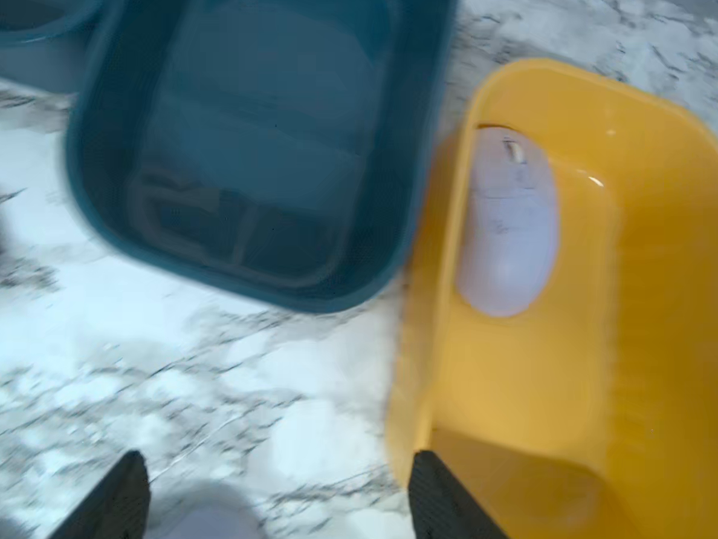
The distance from the camera to the spot at pixel [254, 492] is 9 inches.
The real-world distance between the spot at pixel [54, 441] and the yellow box at [658, 338] is approximately 14 inches.
The depth gap between the spot at pixel [8, 212] and the farther spot at pixel [541, 98] is 2 inches.
Of the spot at pixel [54, 441] and the yellow box at [658, 338], nearest the camera position is the spot at pixel [54, 441].
